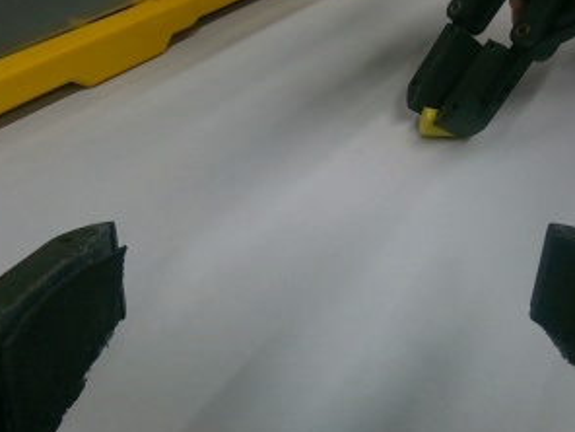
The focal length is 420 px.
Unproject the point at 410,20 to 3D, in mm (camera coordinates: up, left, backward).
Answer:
(133, -84, -285)

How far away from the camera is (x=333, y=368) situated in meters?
0.135

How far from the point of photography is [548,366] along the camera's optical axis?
0.136m

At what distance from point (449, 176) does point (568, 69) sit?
13.3 centimetres

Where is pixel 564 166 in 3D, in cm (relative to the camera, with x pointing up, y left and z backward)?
(2.3, -13.1, -19.7)

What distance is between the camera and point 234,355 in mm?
137

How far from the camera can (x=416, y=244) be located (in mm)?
167

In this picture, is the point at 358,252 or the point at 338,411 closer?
the point at 338,411

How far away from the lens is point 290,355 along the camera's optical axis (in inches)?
5.42

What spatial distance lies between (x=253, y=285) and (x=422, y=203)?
0.081 metres

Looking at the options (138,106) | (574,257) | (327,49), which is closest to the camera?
(574,257)

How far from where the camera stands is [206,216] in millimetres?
173

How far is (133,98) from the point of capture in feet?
0.732

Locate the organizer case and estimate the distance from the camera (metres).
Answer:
(24,84), 0.200 metres

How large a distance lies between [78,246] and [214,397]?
7.5cm

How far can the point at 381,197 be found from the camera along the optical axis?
0.182 meters

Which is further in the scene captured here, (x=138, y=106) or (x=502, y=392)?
(x=138, y=106)

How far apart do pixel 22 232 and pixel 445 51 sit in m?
0.201
